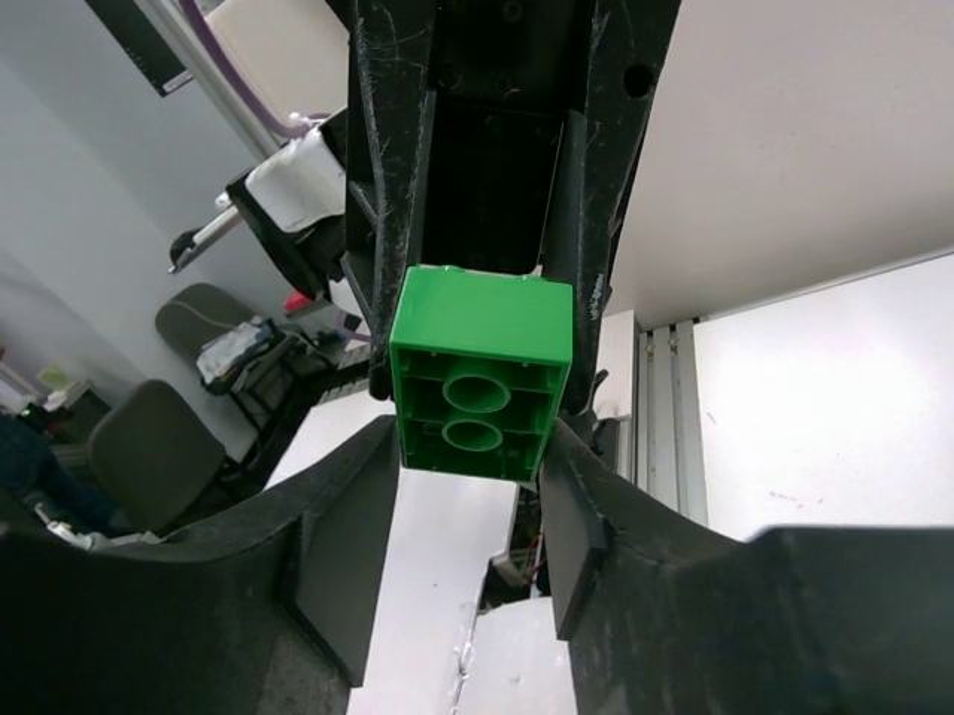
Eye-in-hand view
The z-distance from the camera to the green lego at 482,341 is 4 inches.
